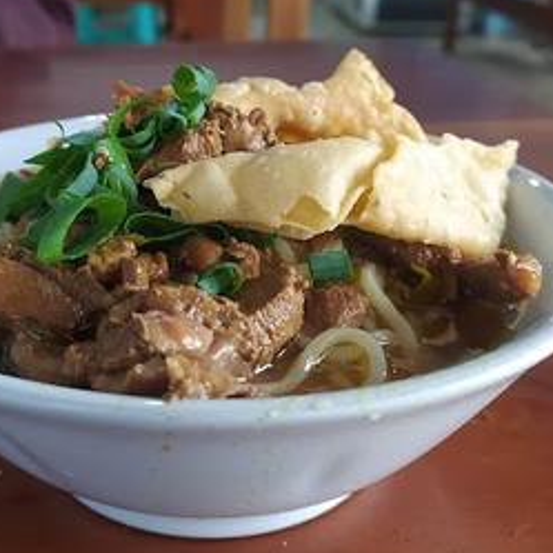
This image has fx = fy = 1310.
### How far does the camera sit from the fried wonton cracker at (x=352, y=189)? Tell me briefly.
About 294 mm.

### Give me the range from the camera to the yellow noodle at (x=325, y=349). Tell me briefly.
299 mm from the camera.

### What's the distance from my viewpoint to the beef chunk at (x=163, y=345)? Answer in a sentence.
I'd say 260 mm.

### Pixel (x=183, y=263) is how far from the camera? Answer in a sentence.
That's 299 mm.

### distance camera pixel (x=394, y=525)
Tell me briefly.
Roughly 288 mm from the viewpoint.

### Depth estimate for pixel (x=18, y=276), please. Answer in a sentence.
Its depth is about 292 mm.

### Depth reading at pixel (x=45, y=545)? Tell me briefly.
Looks like 281 mm.

